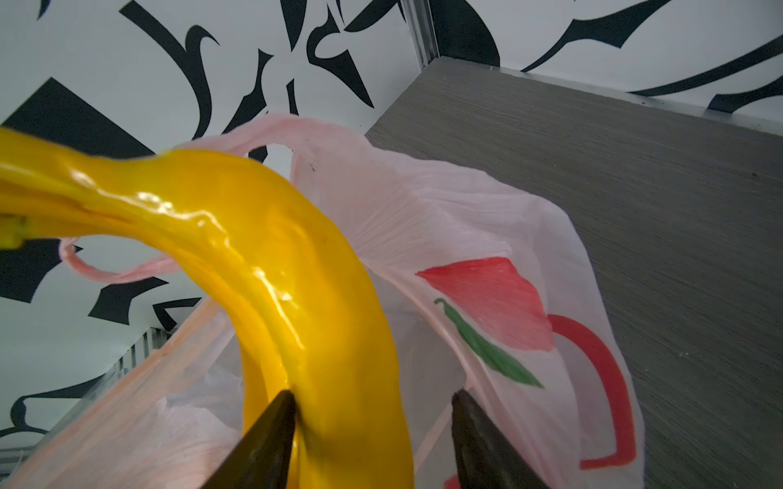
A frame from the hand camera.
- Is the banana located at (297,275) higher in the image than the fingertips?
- yes
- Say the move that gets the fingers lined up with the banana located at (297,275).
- left: 2.0 centimeters, up: 4.7 centimeters
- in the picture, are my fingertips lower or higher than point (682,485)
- higher
